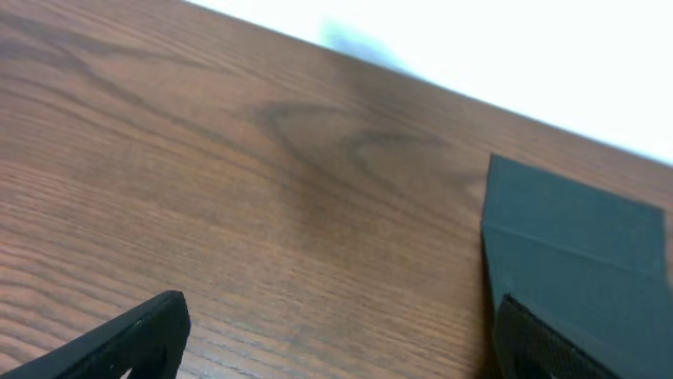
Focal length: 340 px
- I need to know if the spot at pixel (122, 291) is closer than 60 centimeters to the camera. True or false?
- True.
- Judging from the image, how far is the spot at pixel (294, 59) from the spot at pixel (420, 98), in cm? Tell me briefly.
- About 13.7 centimeters apart.
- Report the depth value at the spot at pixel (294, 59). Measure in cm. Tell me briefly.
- Estimated at 35.2 centimeters.
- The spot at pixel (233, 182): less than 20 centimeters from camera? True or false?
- False.
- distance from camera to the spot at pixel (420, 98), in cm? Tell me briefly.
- 36.1 centimeters from the camera.
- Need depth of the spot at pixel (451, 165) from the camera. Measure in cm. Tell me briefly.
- Around 34.2 centimeters.
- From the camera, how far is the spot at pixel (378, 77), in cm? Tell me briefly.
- The depth is 36.1 centimeters.
